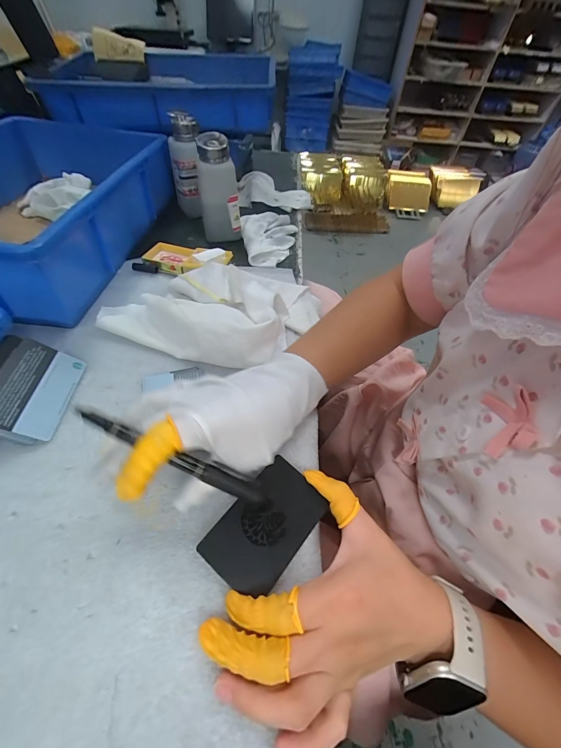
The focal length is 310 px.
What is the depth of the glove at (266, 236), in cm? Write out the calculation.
Edges: (241, 231), (297, 231)
True span parallel to the image plane ≈ 8.5 cm
Span in the image = 297 - 241 = 56 px
Depth = focal length × true span / span in the image = 310 × 8.5 / 56 = 47.1 cm
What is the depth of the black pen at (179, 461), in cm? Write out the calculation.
Edges: (76, 412), (265, 498)
True span parallel to the image plane ≈ 13.6 cm
Span in the image = √((265 - 76)² + (498 - 412)²) = 208 px
Depth = focal length × true span / span in the image = 310 × 13.6 / 208 = 20.3 cm
